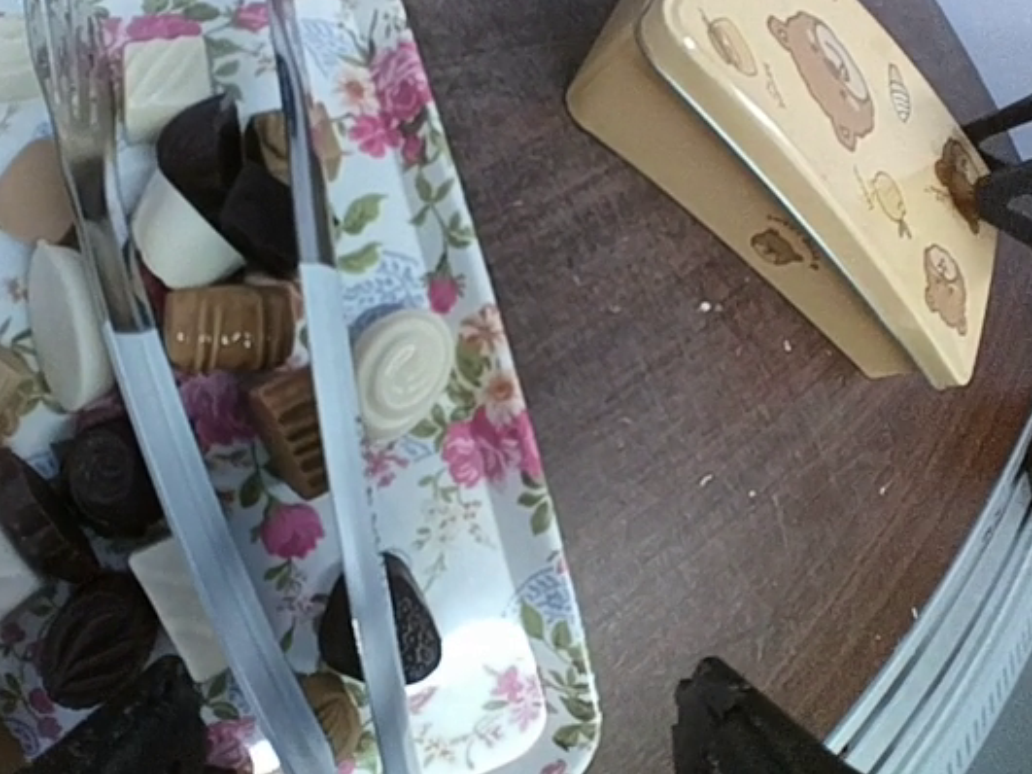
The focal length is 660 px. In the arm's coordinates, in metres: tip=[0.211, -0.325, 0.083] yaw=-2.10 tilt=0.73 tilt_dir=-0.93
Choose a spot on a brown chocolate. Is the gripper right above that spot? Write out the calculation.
Brown chocolate: at (236, 327)
Where the gripper would land: (387, 660)
Error right in the picture: about -0.032 m
Error up in the picture: about 0.071 m
Picture right, in the arm's axes = (cos(yaw), sin(yaw)) = (cos(-2.10), sin(-2.10)) = (-0.505, -0.863)
Picture up, in the arm's axes = (-sin(yaw), cos(yaw)) = (0.863, -0.505)
Move = error right * picture right + error up * picture up = -0.032 * (-0.505, -0.863) + 0.071 * (0.863, -0.505) = (0.077, -0.008) m
Goal = tip + move = (0.211, -0.325) + (0.077, -0.008) = (0.288, -0.333) m
Length of the move = sqrt(0.077^2 + (-0.008)^2) = 0.077 m
Lined up (within 0.02 m)? 0.077 >= 0.02, so no
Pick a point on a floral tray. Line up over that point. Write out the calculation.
Floral tray: at (504, 720)
Where the gripper would land: (387, 660)
Error right in the picture: about 0.045 m
Error up in the picture: about -0.029 m
Picture right, in the arm's axes = (cos(yaw), sin(yaw)) = (cos(-2.10), sin(-2.10)) = (-0.505, -0.863)
Picture up, in the arm's axes = (-sin(yaw), cos(yaw)) = (0.863, -0.505)
Move = error right * picture right + error up * picture up = 0.045 * (-0.505, -0.863) + (-0.029) * (0.863, -0.505) = (-0.048, -0.024) m
Goal = tip + move = (0.211, -0.325) + (-0.048, -0.024) = (0.163, -0.349) m
Length of the move = sqrt((-0.048)^2 + (-0.024)^2) = 0.054 m
Already lined up (within 0.02 m)? 0.054 >= 0.02, so no
